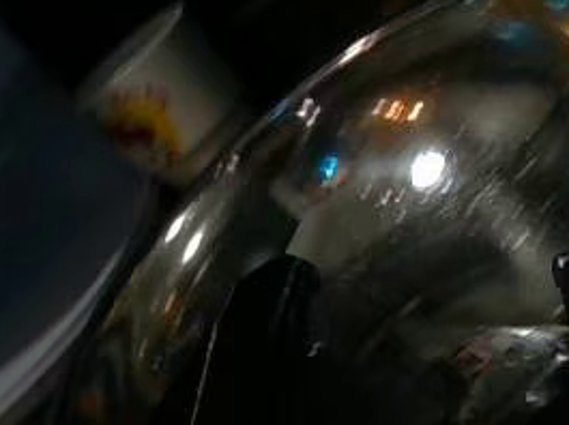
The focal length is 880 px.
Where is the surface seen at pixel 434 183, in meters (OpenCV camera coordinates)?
(0.036, -0.007, 0.206)

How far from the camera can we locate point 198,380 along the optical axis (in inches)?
3.27

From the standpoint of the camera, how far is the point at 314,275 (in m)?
0.104

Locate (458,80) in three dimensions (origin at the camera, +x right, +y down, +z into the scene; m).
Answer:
(0.044, -0.034, 0.217)

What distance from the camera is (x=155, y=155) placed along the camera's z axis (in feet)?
1.630

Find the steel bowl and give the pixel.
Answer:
[415,250]

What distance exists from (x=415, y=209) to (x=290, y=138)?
2.49 inches

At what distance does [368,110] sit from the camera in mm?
239

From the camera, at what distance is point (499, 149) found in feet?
0.634

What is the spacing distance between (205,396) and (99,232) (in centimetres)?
40.7

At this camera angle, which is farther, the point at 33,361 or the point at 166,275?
the point at 33,361

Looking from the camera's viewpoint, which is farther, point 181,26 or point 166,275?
point 181,26

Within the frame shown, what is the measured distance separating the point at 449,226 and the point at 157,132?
1.047ft

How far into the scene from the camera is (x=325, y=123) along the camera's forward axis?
0.820ft

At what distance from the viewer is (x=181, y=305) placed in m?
0.242

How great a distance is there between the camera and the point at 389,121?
0.231 meters

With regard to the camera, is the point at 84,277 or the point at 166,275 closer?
the point at 166,275

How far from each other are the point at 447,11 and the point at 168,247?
0.343 feet
